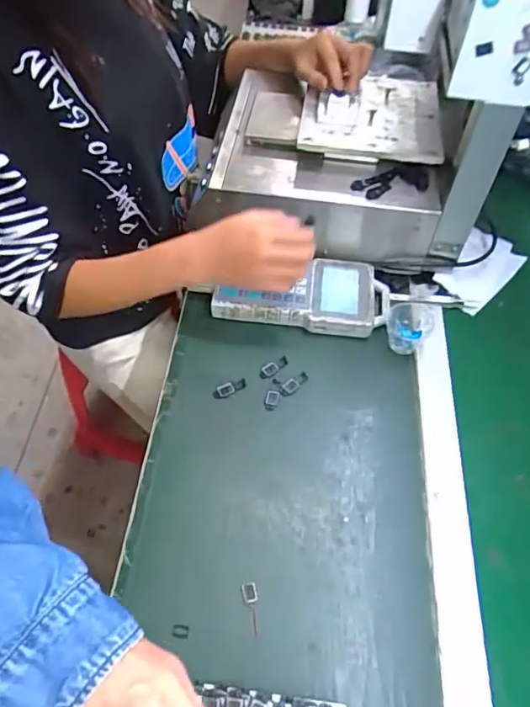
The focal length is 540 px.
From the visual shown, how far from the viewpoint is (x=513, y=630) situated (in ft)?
1.634

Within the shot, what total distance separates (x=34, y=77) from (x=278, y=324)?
39.9 cm

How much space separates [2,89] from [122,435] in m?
0.766

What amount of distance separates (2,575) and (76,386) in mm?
911

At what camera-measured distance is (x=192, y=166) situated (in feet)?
2.823

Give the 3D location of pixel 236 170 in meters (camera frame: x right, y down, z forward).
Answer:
(-0.036, -0.236, 0.692)

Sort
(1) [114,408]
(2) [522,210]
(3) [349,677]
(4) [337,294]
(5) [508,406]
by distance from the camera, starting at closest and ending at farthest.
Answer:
(3) [349,677] < (5) [508,406] < (4) [337,294] < (2) [522,210] < (1) [114,408]

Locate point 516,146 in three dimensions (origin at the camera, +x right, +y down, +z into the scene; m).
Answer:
(0.402, -0.331, 0.858)

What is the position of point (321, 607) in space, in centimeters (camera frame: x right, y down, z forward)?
(5.2, 23.4, 49.3)

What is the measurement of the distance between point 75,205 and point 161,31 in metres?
0.276

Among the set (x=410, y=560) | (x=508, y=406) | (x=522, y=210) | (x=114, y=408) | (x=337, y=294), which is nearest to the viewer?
(x=410, y=560)

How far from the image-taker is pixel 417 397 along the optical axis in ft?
2.098

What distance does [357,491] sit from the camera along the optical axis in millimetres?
559

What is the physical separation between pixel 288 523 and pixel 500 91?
0.483m

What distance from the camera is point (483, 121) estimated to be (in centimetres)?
56.3

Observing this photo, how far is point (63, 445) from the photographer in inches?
53.94

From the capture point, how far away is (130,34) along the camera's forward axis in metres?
0.677

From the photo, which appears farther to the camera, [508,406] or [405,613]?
[508,406]

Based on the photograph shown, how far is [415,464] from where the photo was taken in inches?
23.21

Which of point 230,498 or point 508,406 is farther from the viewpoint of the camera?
point 508,406

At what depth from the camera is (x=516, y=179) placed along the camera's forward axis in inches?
34.32

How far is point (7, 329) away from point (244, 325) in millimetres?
1071

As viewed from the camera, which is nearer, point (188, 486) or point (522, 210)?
point (188, 486)
